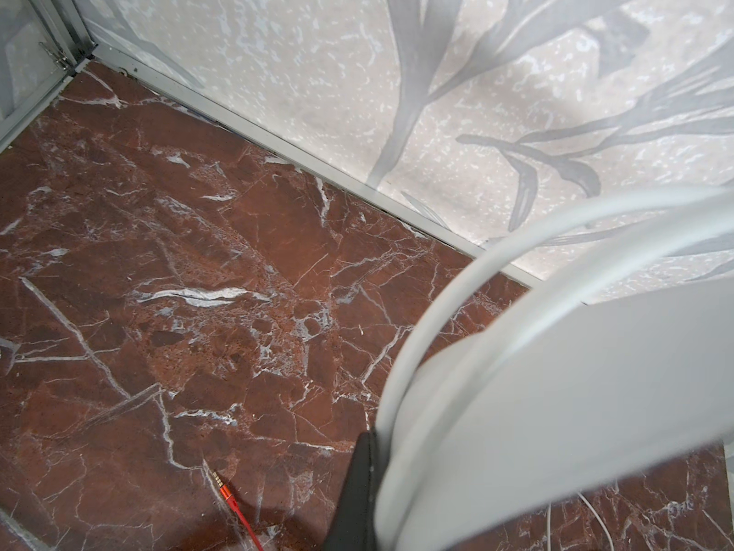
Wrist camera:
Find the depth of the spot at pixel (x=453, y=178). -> The spot at pixel (x=453, y=178) sits about 39.9 cm away.
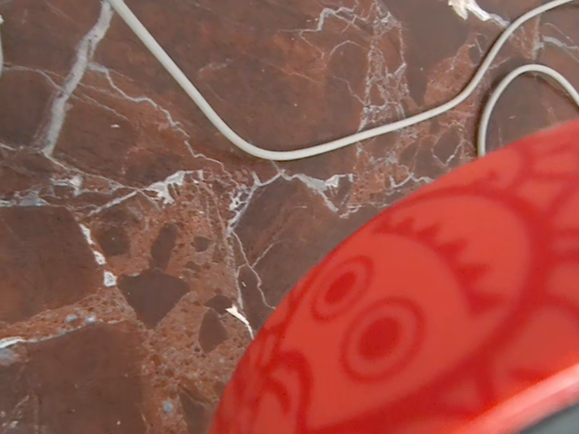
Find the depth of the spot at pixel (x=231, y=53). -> The spot at pixel (x=231, y=53) sits about 23.8 cm away.
